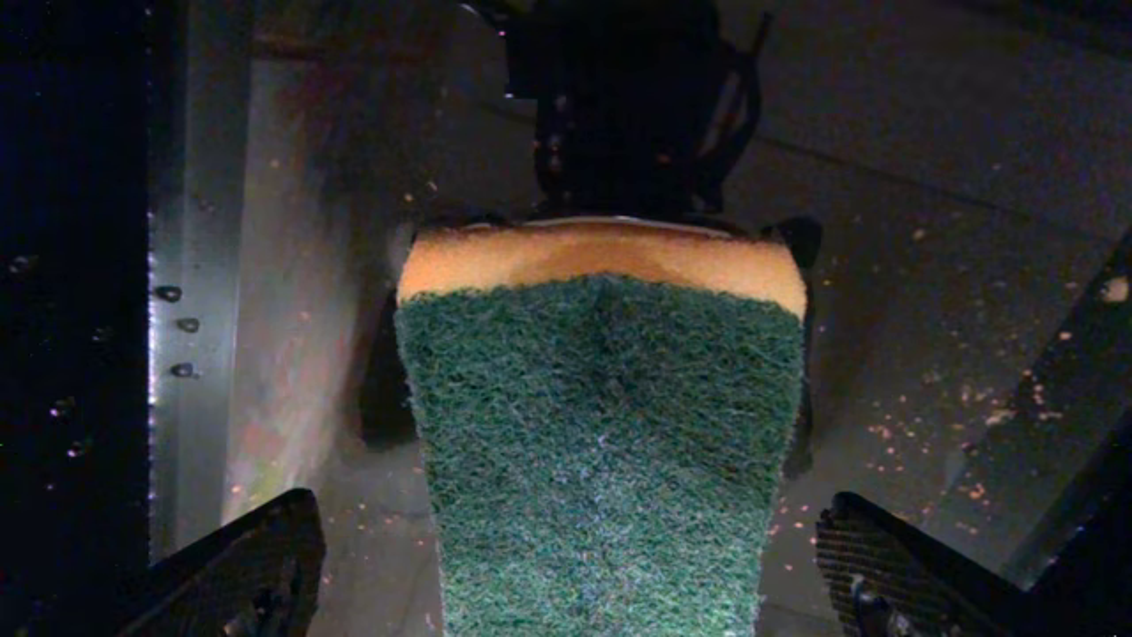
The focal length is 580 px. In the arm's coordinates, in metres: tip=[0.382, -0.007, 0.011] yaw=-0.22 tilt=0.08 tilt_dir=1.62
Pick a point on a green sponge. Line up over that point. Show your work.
Green sponge: pixel (607, 386)
Where the gripper would land: (575, 464)
Offset right in the picture ≈ 0.004 m
Offset up in the picture ≈ 0.031 m
Picture right, in the arm's axes = (cos(yaw), sin(yaw)) = (cos(-0.22), sin(-0.22)) = (0.976, -0.218)
Picture up, in the arm's axes = (-sin(yaw), cos(yaw)) = (0.218, 0.976)
Move = offset right × picture right + offset up × picture up = 0.004 × (0.976, -0.218) + 0.031 × (0.218, 0.976) = (0.011, 0.029) m
New position = tip + move = (0.382, -0.007) + (0.011, 0.029) = (0.393, 0.022) m
Length of the move = √(0.011² + 0.029²) = 0.031 m
Already lined up (within 0.02 m)? 0.031 ≥ 0.02, so no
